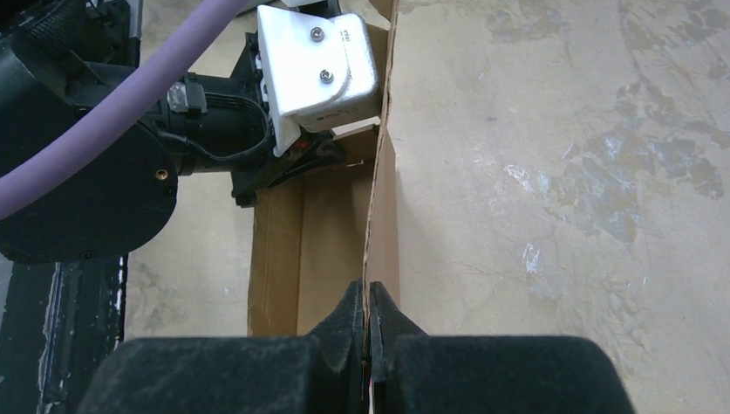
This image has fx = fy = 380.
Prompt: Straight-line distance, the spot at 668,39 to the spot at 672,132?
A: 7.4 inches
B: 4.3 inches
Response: B

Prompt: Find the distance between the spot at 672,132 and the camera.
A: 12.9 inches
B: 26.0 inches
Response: A

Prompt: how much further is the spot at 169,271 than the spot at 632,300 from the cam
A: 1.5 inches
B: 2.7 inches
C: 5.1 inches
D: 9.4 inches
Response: B

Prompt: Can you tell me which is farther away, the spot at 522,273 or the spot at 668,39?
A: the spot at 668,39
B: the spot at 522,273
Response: A

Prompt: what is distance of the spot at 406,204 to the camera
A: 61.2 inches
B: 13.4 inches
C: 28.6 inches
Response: B

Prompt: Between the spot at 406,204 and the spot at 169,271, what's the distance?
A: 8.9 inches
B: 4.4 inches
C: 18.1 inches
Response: A

